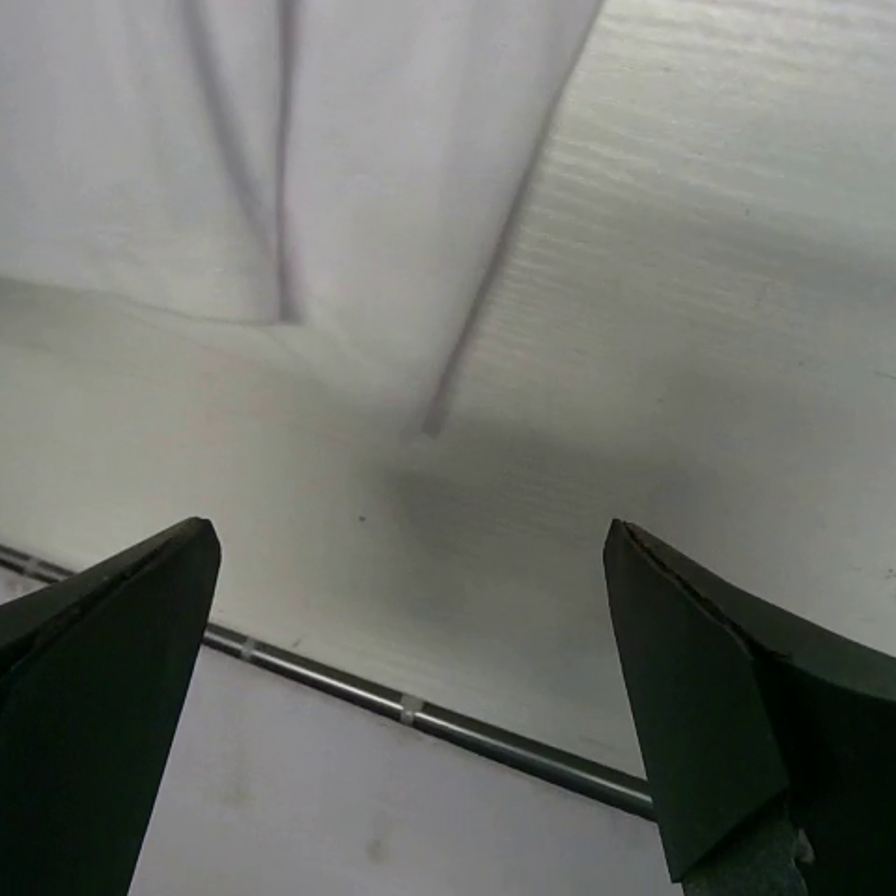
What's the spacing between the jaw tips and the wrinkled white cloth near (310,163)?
103 millimetres.
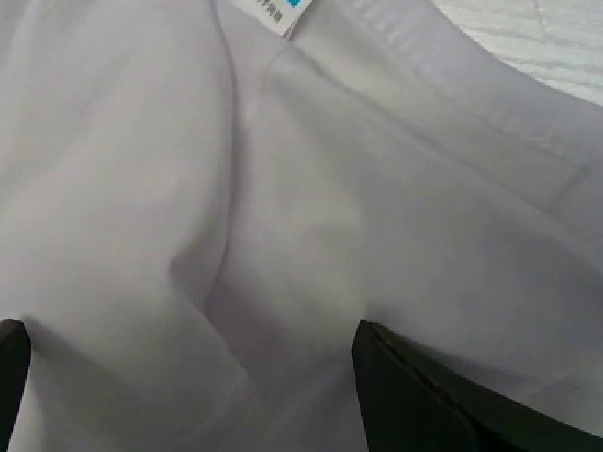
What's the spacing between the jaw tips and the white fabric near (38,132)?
63 millimetres.
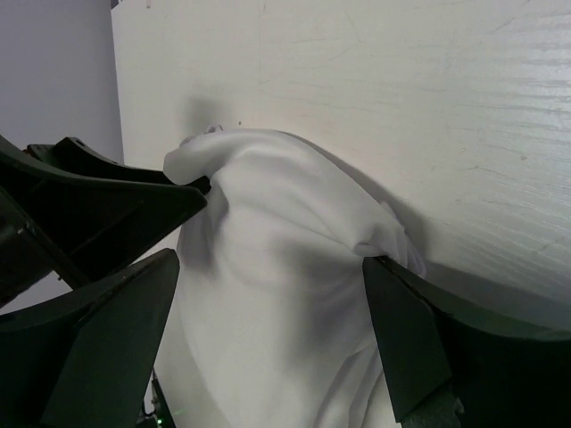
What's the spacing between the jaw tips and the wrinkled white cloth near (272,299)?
42 millimetres.
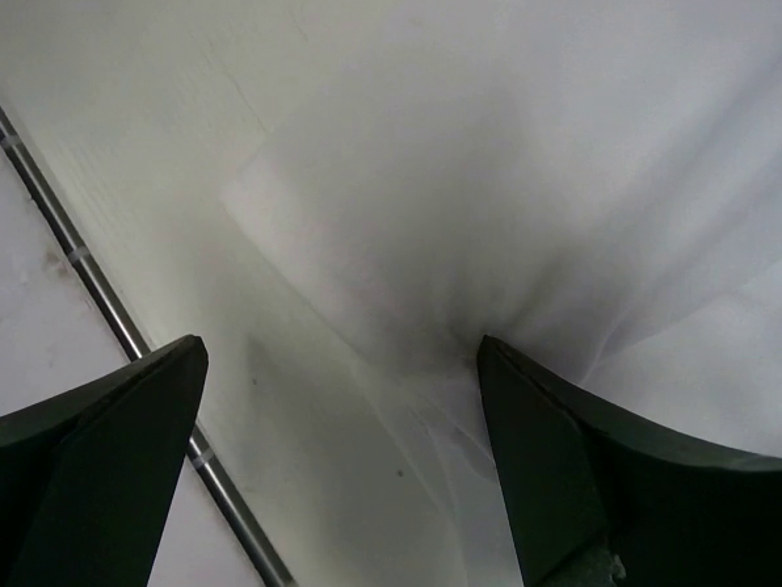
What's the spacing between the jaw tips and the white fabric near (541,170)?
74 millimetres.
